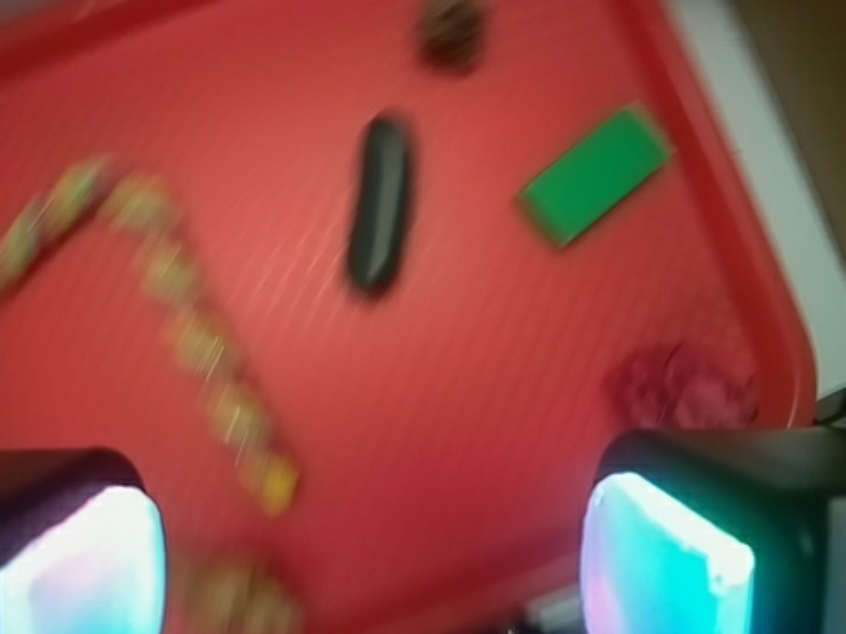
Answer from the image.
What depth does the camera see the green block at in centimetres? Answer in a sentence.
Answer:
The estimated depth of the green block from the camera is 24.1 cm.
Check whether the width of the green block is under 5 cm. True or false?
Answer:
True
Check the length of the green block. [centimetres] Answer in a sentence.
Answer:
A ruler laid along the green block would read about 6.8 cm.
